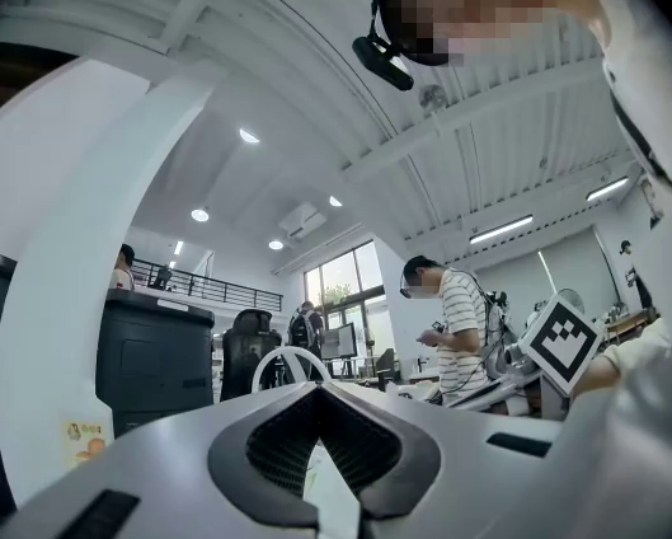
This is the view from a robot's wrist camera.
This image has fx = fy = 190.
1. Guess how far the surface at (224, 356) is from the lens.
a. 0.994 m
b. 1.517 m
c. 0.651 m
a.
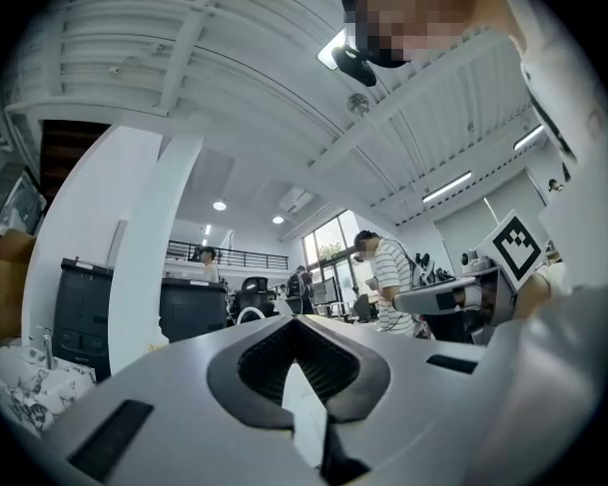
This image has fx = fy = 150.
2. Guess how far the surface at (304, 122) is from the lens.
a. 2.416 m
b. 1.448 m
b.
